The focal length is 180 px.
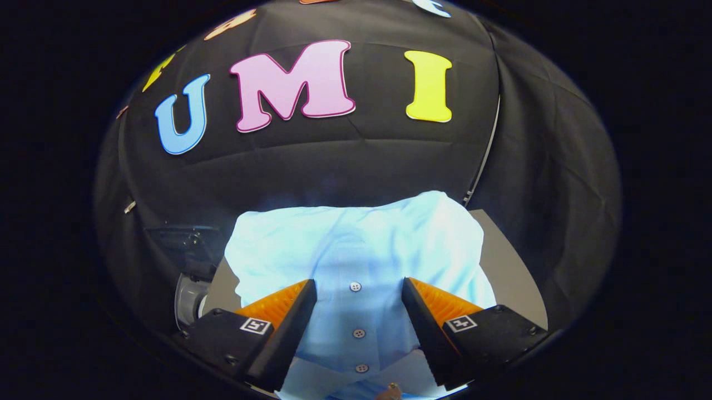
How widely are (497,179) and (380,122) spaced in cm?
52.0

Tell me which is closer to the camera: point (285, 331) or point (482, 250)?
point (285, 331)

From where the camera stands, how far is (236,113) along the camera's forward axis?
36.7 cm

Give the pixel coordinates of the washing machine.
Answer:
(189, 297)

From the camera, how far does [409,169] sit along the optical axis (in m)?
0.579

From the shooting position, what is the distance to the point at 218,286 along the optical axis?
14.3 cm

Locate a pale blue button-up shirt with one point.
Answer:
[356, 250]

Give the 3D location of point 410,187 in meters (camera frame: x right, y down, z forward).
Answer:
(0.177, -0.082, 0.631)

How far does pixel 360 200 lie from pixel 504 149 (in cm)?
60.4

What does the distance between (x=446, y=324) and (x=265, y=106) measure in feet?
1.925

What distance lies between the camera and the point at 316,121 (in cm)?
44.0

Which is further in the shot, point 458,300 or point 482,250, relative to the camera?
point 482,250

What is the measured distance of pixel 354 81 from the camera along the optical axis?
0.373 m

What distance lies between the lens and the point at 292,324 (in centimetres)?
7.9

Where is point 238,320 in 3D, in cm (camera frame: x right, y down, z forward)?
(-6.4, 6.7, 5.9)

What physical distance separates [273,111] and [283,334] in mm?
543

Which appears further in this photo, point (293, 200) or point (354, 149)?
point (293, 200)

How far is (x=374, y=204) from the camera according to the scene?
0.660 metres

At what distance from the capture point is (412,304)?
0.109 m
